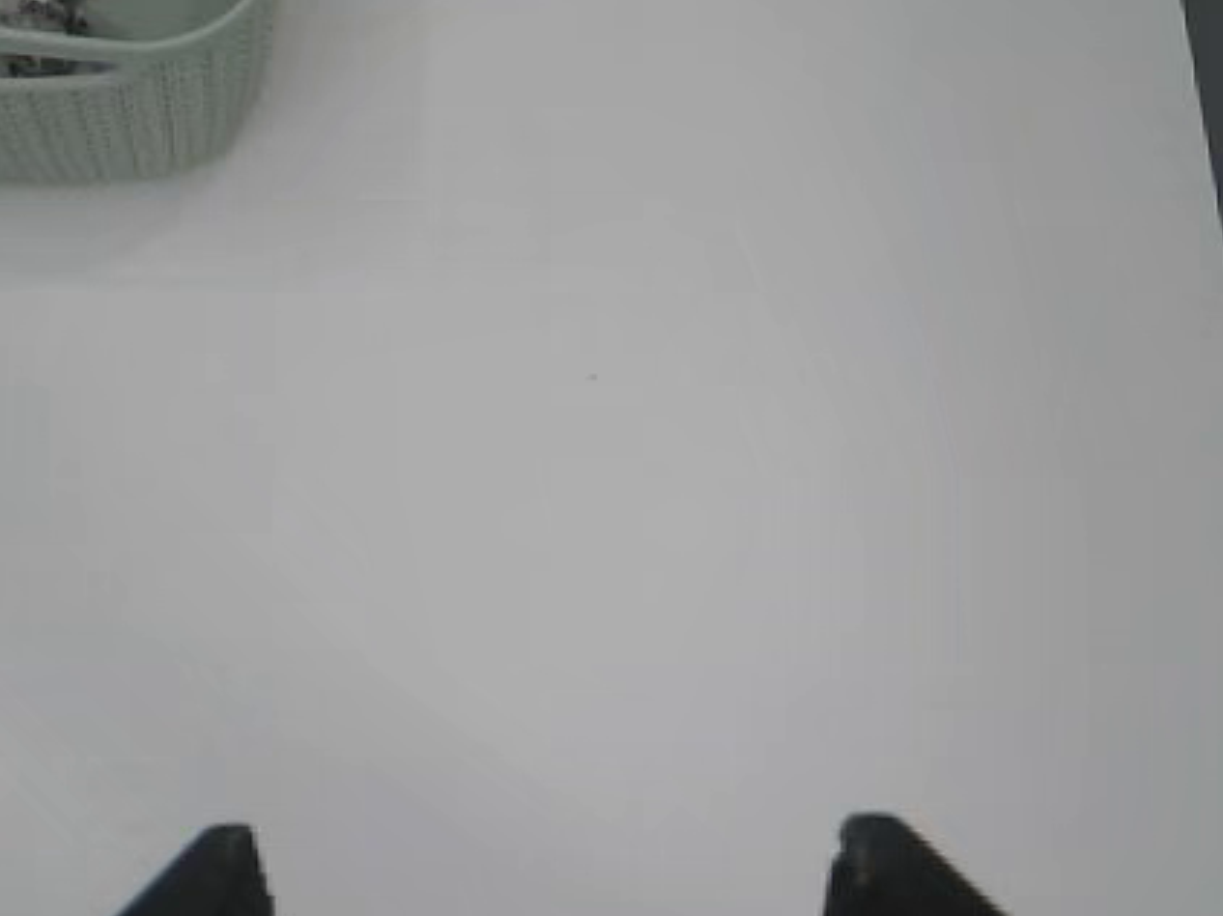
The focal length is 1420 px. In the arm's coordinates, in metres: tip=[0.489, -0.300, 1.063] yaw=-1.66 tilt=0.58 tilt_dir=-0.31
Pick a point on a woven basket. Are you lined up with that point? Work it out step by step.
Woven basket: pixel (30, 102)
Going straight down, the gripper lands at: (380, 787)
Gap right in the image ≈ -0.092 m
Gap up in the image ≈ 0.173 m
Image right, in the arm's axes = (cos(yaw), sin(yaw)) = (cos(-1.66), sin(-1.66)) = (-0.089, -0.996)
Image up, in the arm's axes = (-sin(yaw), cos(yaw)) = (0.996, -0.089)
Move = gap right * image right + gap up * image up = -0.092 * (-0.089, -0.996) + 0.173 * (0.996, -0.089) = (0.180, 0.076) m
Goal = tip + move = (0.489, -0.300) + (0.180, 0.076) = (0.669, -0.224) m
Length of the move = sqrt(0.180^2 + 0.076^2) = 0.195 m
Lined up (within 0.02 m)? 0.195 >= 0.02, so no
